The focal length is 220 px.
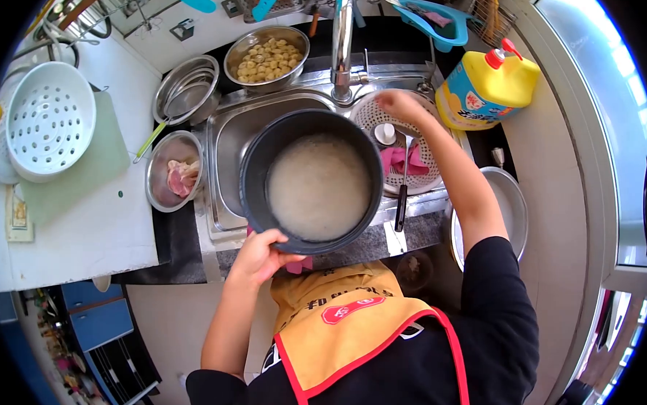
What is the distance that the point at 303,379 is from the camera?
0.167 m

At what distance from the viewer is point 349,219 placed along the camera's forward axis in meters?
0.440

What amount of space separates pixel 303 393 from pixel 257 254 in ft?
0.673

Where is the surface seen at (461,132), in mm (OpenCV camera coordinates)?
(416, -212, 562)

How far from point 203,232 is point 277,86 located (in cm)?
44.1

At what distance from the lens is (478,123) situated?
460 millimetres

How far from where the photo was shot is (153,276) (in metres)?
0.517

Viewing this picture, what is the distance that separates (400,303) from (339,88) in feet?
1.694

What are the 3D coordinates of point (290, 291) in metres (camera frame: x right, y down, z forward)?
(-0.079, 0.212, 0.504)

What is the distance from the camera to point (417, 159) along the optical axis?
0.602 meters

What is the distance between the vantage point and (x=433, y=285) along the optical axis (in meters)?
1.114

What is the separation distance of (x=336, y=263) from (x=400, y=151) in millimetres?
362

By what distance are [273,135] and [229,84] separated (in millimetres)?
412

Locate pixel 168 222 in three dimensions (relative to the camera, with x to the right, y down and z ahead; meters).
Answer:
(-0.447, 0.057, 0.531)

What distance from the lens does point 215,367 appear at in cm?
24.3

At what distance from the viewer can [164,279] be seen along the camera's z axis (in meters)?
0.517

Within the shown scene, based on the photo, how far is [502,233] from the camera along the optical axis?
23.1 cm

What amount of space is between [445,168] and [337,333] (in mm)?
302
